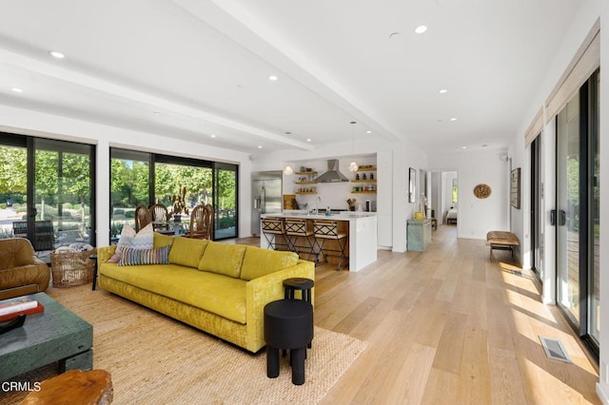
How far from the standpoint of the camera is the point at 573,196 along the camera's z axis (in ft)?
9.61

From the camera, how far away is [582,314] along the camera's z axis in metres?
2.60

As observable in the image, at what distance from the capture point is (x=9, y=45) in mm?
2861

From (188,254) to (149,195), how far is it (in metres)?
3.84

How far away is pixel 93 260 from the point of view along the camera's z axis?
14.4 feet

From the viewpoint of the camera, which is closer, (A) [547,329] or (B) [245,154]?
(A) [547,329]

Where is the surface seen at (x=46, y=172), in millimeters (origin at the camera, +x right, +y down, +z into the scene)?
(-4647, -539, 5180)

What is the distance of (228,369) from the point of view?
2.22 meters

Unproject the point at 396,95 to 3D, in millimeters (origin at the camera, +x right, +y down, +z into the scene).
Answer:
(1314, -1532, 4121)

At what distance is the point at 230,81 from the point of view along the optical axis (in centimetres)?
368

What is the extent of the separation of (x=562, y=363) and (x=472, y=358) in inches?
26.7

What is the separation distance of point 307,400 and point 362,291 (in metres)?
2.26

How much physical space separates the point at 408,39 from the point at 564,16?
3.98 feet

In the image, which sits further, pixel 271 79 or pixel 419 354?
pixel 271 79

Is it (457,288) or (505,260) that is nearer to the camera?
(457,288)

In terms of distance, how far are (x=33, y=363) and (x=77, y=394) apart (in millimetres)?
1025

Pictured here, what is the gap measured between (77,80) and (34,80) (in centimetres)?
56

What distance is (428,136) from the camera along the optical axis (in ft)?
22.4

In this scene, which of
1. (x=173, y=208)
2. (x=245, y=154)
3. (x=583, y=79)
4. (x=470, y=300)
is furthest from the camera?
(x=245, y=154)

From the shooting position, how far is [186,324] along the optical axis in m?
2.96

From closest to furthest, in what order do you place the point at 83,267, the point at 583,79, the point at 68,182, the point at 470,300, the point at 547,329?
the point at 583,79 < the point at 547,329 < the point at 470,300 < the point at 83,267 < the point at 68,182

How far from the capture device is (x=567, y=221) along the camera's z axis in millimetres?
3129

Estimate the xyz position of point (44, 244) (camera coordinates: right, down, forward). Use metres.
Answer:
(-4.67, 0.76, 5.17)
